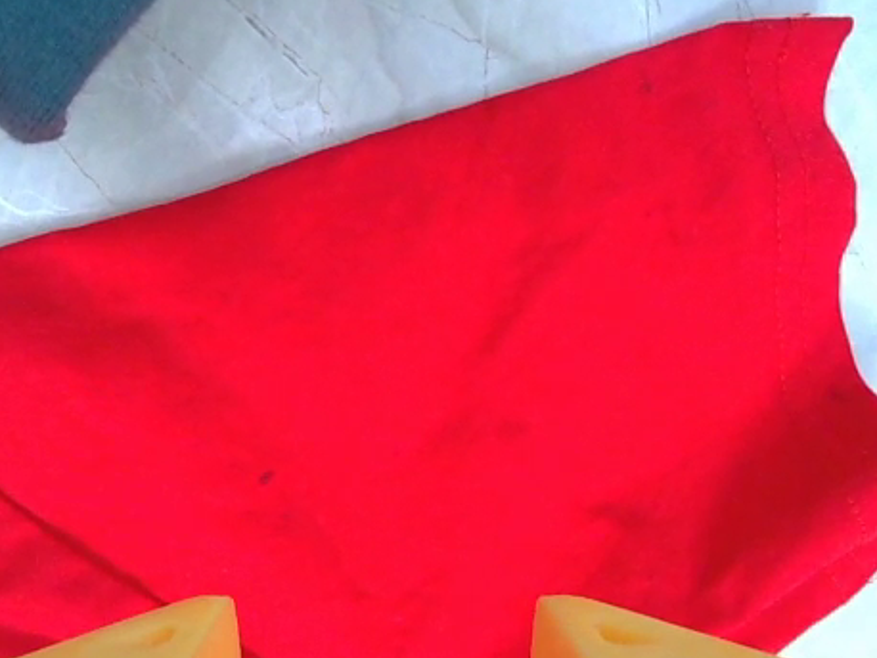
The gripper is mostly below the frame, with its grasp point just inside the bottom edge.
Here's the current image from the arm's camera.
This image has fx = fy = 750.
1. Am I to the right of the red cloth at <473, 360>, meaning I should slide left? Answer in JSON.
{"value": false}
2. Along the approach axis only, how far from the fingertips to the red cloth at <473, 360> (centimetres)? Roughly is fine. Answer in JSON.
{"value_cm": 7}
